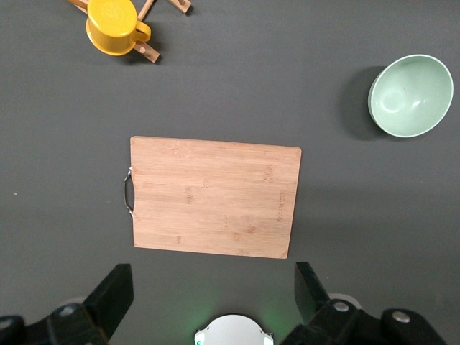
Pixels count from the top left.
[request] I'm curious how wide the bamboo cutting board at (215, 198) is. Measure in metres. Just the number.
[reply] 0.327
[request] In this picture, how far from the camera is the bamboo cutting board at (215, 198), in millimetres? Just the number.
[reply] 561
